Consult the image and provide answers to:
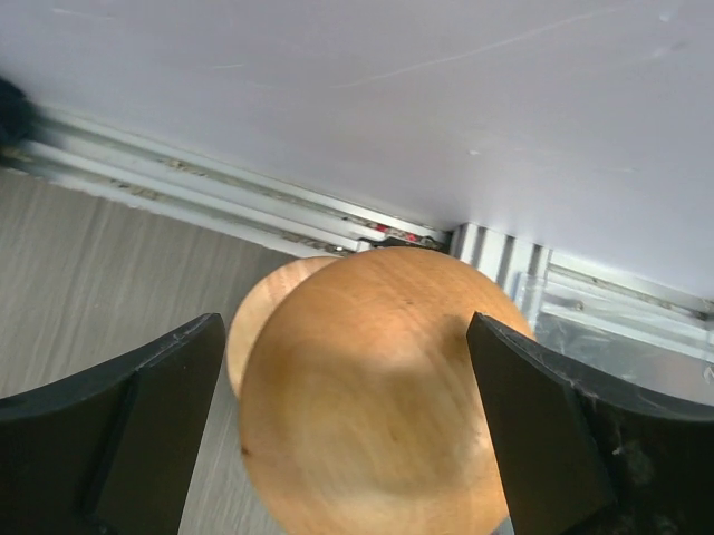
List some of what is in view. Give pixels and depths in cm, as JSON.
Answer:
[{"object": "wooden stand", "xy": [379, 390], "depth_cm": 14.4}]

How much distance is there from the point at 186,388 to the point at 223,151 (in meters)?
0.30

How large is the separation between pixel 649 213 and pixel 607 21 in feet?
0.59

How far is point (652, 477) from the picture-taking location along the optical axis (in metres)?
0.06

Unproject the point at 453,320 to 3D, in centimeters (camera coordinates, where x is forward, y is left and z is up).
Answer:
(15.3, -3.6, -1.7)

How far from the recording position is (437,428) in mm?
145

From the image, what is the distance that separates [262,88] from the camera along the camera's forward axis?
251 mm

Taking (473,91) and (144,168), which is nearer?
(473,91)

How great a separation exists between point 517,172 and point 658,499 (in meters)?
0.24

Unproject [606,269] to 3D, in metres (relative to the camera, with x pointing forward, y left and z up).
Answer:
(0.415, -0.244, 0.003)

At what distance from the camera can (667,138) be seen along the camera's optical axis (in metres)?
0.20

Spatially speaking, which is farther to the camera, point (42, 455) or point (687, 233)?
point (687, 233)

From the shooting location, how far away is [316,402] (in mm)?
144

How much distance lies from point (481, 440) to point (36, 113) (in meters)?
0.41

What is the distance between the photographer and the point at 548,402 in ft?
0.30

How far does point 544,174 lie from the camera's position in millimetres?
265

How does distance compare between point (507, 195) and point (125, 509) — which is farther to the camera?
point (507, 195)

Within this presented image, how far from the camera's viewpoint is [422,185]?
1.103 ft
